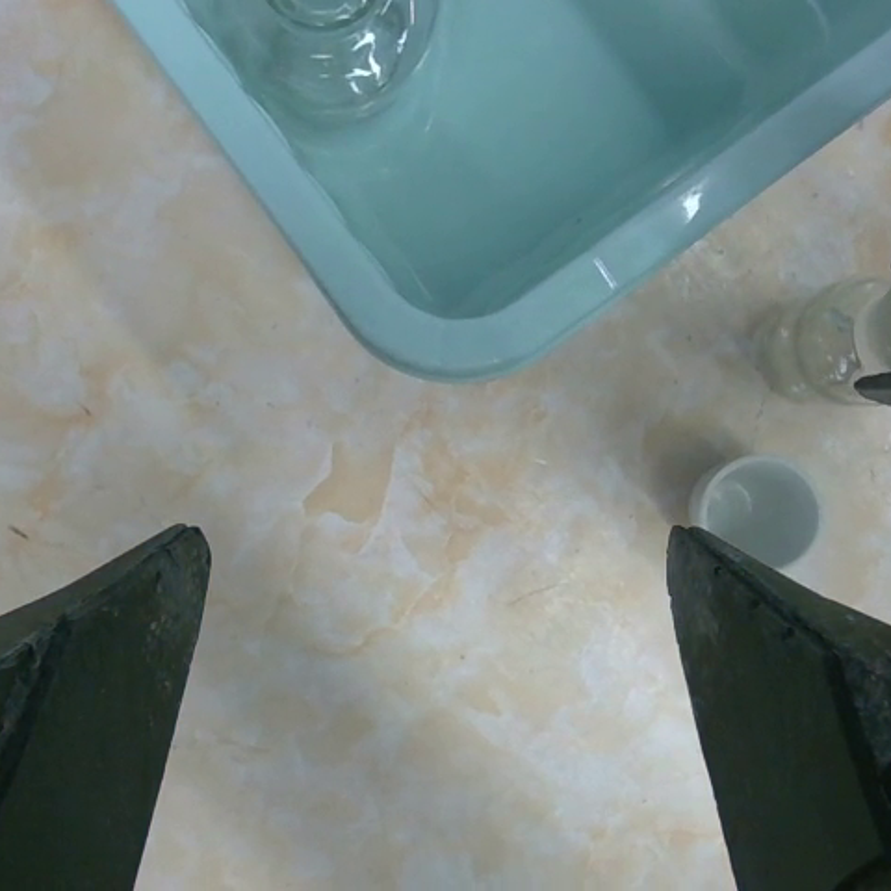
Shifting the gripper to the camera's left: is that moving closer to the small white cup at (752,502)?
no
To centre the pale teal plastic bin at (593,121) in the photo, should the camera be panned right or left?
right
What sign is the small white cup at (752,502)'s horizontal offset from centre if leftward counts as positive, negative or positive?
negative
